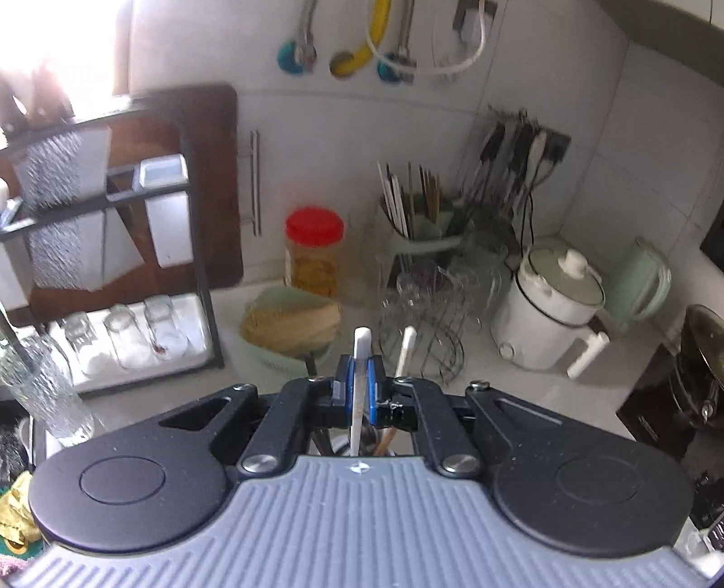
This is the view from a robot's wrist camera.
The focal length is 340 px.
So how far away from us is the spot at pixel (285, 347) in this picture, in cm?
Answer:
Roughly 46.5 cm.
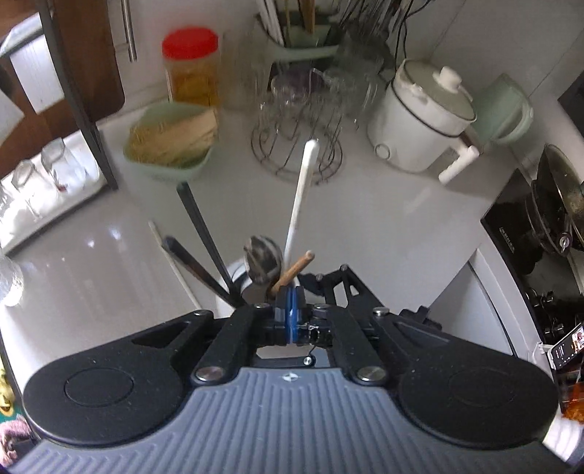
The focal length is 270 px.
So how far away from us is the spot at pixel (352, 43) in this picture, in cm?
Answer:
Roughly 44.3 cm.
